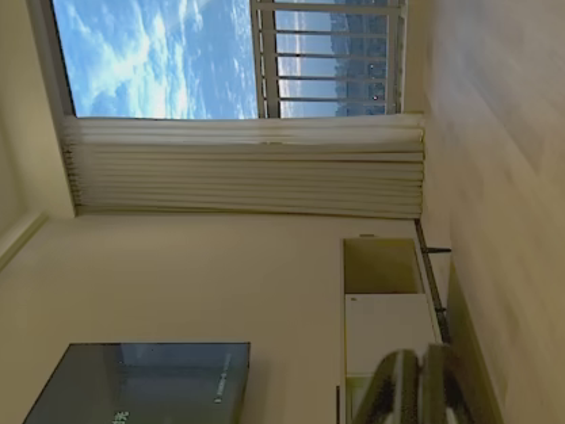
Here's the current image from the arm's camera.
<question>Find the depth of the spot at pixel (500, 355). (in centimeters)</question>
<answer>205.9 centimeters</answer>
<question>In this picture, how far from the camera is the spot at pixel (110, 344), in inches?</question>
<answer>114.2 inches</answer>
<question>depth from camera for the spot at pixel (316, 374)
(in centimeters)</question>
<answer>270.7 centimeters</answer>
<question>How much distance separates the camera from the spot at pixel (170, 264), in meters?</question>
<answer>3.707 meters</answer>
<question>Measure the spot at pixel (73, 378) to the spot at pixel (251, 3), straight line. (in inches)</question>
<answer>92.1 inches</answer>
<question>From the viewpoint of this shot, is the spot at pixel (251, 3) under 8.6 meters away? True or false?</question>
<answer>true</answer>
